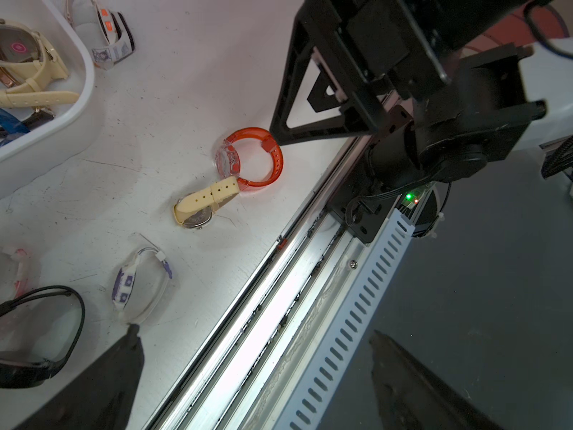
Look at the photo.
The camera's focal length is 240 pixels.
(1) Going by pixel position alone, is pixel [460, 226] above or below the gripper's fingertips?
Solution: above
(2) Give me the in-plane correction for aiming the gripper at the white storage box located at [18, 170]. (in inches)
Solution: left by 7.1, then up by 1.2
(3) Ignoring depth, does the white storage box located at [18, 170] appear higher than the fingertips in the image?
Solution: yes
